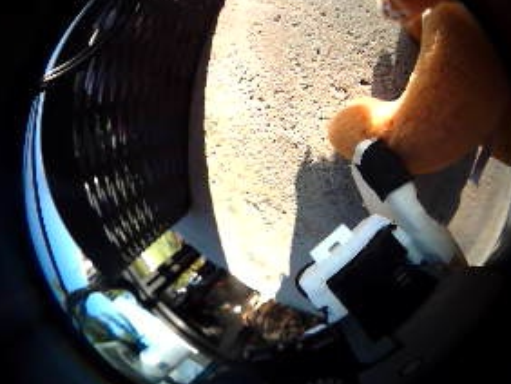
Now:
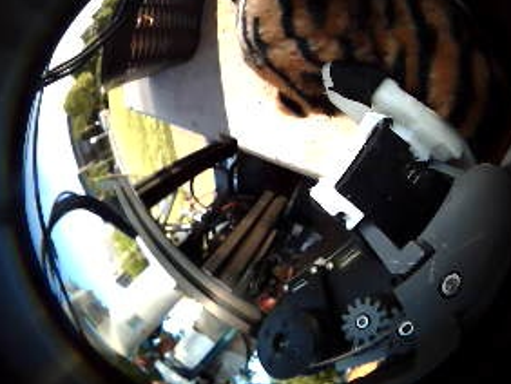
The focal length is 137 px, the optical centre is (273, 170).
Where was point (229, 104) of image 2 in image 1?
[230, 263]
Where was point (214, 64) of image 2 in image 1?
[215, 236]
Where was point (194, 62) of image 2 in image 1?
[191, 216]
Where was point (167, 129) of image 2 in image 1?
hidden
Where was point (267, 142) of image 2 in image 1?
[260, 289]
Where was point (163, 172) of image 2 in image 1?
[167, 269]
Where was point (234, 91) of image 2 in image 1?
[236, 262]
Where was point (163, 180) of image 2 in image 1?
[169, 277]
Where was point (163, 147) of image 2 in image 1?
hidden
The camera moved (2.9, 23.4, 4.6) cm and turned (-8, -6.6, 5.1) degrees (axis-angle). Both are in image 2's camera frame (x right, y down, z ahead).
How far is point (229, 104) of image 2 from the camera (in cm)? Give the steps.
Same point in image 1: (230, 263)
Lens distortion: too large to triangulate
Depth ≈ 18.4 cm
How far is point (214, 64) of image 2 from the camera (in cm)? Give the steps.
Same point in image 1: (215, 236)
Lens distortion: too large to triangulate
Depth ≈ 15.8 cm
